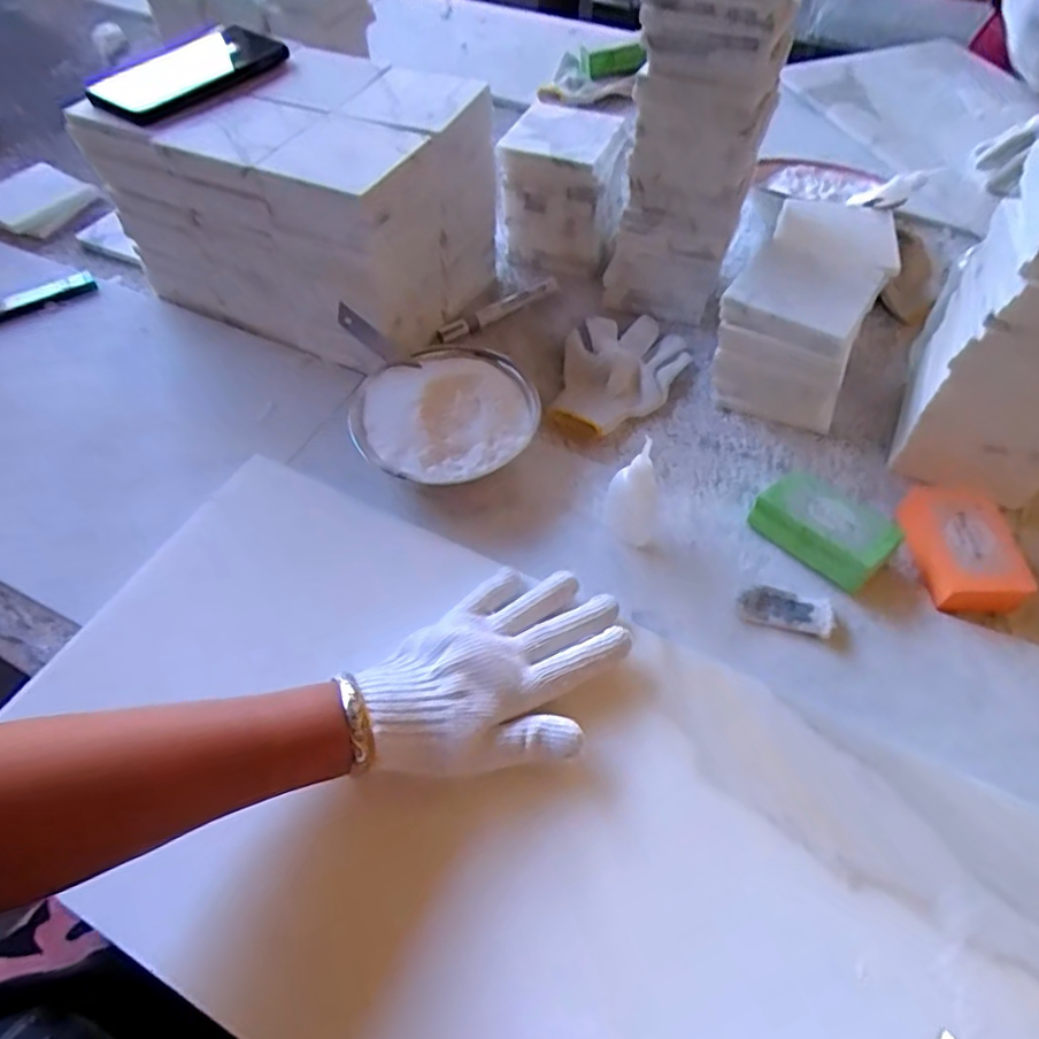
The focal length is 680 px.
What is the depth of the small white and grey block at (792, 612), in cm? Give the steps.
Edge pixels: (736, 599), (835, 622)
Real size across the line of sight ~ 7.1 cm
Size in the image = sqrt((835 - 736)**2 + (622 - 599)**2) = 102 px
Depth = focal length * real size / size in the image = 680 * 7.1 / 102 = 47.3 cm
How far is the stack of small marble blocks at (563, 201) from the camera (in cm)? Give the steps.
Edge pixels: (562, 105), (562, 277)
Real size across the line of sight ~ 18.1 cm
Size in the image = 277 - 105 = 172 px
Depth = focal length * real size / size in the image = 680 * 18.1 / 172 = 71.6 cm
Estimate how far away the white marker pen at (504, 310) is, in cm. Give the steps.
Edge pixels: (436, 339), (557, 283)
Real size across the line of sight ~ 13.5 cm
Size in the image = sqrt((557 - 436)**2 + (339 - 283)**2) = 133 px
Depth = focal length * real size / size in the image = 680 * 13.5 / 133 = 69.0 cm
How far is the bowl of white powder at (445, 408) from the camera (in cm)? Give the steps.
Edge pixels: (348, 415), (541, 415)
Real size across the line of sight ~ 16.0 cm
Size in the image = 541 - 348 = 193 px
Depth = focal length * real size / size in the image = 680 * 16.0 / 193 = 56.4 cm
